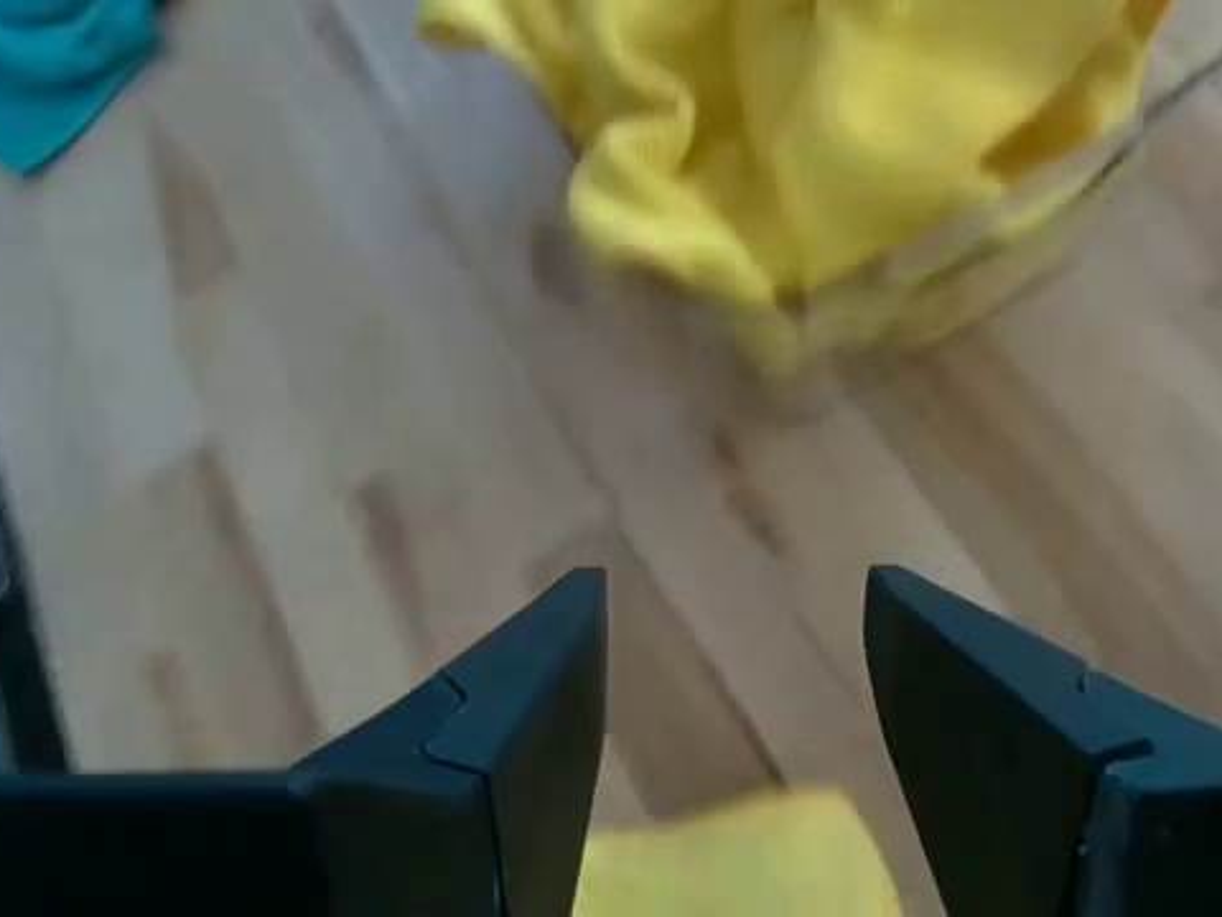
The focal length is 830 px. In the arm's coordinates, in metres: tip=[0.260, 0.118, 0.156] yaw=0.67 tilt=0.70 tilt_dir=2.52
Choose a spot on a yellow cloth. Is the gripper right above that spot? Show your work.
Yellow cloth: at (775, 857)
Where the gripper would land: (821, 675)
Error right in the image: about -0.015 m
Error up in the image: about -0.053 m
Image right, in the arm's axes = (cos(yaw), sin(yaw)) = (cos(0.67), sin(0.67)) = (0.784, 0.621)
Image up, in the arm's axes = (-sin(yaw), cos(yaw)) = (-0.621, 0.784)
Move = error right * image right + error up * image up = -0.015 * (0.784, 0.621) + (-0.053) * (-0.621, 0.784) = (0.021, -0.051) m
Goal = tip + move = (0.260, 0.118) + (0.021, -0.051) = (0.281, 0.067) m
Distance to move = sqrt(0.021^2 + (-0.051)^2) = 0.055 m
Lined up (within 0.02 m)? 0.055 >= 0.02, so no
